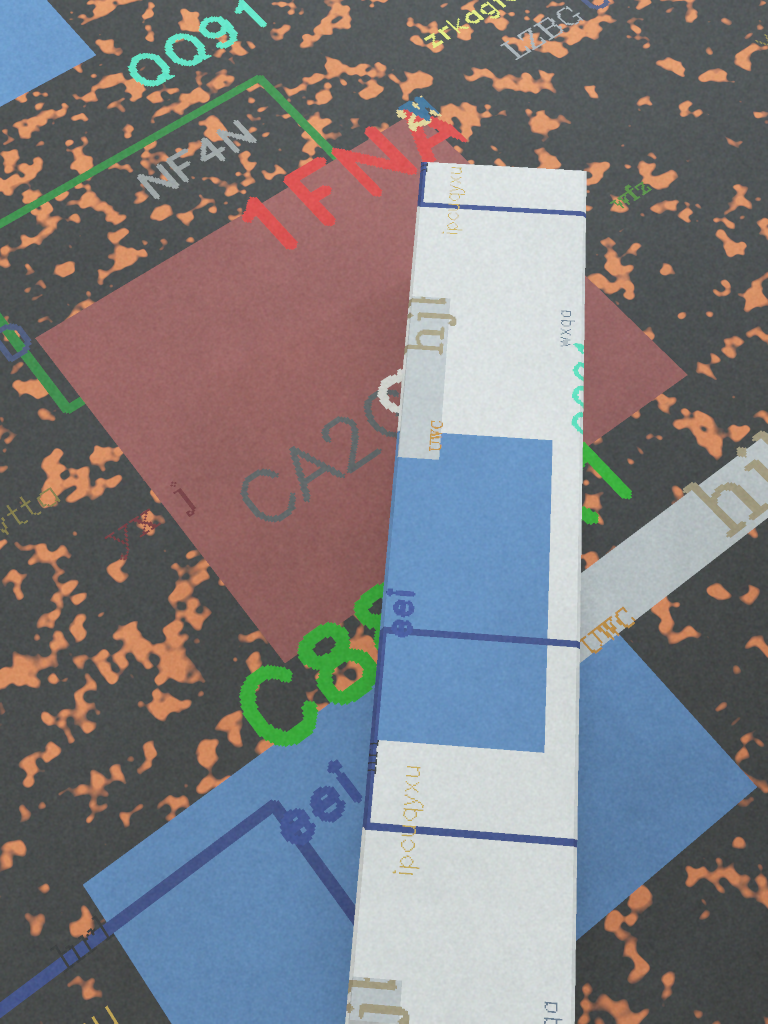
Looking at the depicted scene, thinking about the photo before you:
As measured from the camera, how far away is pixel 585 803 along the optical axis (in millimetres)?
288

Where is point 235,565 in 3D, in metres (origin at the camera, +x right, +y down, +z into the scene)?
(-0.038, 0.014, 0.315)

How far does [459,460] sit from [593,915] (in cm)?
10.6

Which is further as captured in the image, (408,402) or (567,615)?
(408,402)

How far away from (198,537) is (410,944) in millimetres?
127

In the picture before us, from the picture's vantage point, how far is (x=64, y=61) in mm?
391

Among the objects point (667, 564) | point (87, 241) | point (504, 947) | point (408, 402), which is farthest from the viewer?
point (87, 241)

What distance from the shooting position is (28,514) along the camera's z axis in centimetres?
32.2

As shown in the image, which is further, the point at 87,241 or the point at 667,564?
the point at 87,241

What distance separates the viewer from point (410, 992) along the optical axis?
22.7 cm

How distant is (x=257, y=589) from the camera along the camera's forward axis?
31.2 centimetres

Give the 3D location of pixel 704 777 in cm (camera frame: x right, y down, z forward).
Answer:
(7.5, 6.2, 29.1)

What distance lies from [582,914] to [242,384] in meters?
0.162

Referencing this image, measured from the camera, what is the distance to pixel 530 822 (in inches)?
9.44

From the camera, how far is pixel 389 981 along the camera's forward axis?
0.228 m

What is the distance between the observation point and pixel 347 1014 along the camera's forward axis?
0.740ft

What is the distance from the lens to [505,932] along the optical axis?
23.1 centimetres

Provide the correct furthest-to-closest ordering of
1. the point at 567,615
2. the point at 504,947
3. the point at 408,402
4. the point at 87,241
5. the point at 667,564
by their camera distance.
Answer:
the point at 87,241, the point at 667,564, the point at 408,402, the point at 567,615, the point at 504,947

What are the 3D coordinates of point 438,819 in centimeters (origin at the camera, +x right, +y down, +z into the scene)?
(1.1, 6.0, 24.0)

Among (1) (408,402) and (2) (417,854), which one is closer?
(2) (417,854)

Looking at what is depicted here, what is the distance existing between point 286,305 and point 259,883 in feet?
0.520

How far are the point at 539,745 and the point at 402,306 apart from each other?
14.9 centimetres
